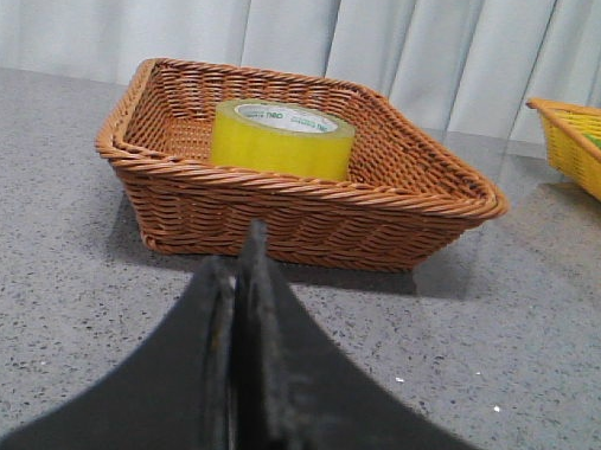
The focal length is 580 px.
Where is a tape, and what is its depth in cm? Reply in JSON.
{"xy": [259, 135], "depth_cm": 40.7}
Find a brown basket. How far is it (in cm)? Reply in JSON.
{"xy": [411, 197], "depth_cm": 31.4}
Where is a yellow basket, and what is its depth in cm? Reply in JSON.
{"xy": [575, 155], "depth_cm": 59.3}
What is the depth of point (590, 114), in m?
0.693
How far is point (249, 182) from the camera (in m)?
0.301
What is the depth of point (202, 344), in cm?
8.3
